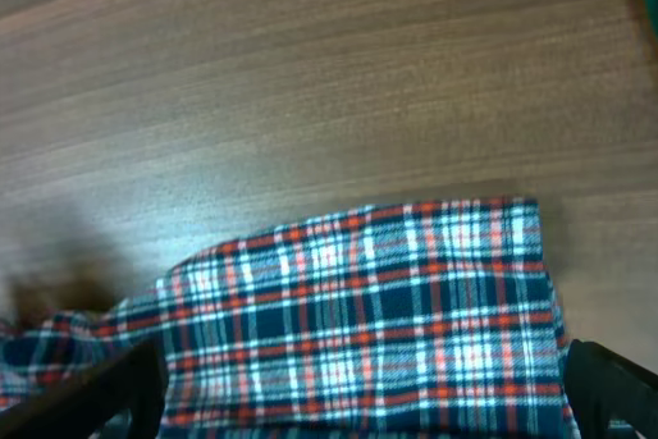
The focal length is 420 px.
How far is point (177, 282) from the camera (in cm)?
28.5
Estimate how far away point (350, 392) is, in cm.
26.2
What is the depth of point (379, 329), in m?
0.261
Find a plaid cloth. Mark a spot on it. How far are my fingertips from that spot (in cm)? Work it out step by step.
Where the fingertips would meet: pixel (374, 360), depth ≈ 9.5 cm
Plaid cloth: pixel (362, 321), depth ≈ 26.4 cm
Forward = object depth − fingertip depth = 26.4 − 9.5 = 16.9 cm
Right of the fingertips ≈ -0.7 cm
Down from the fingertips ≈ 3.8 cm
Total distance = √(forward² + right² + down²) = √(16.9² + (-0.7)² + 3.8²) = 17.3 cm
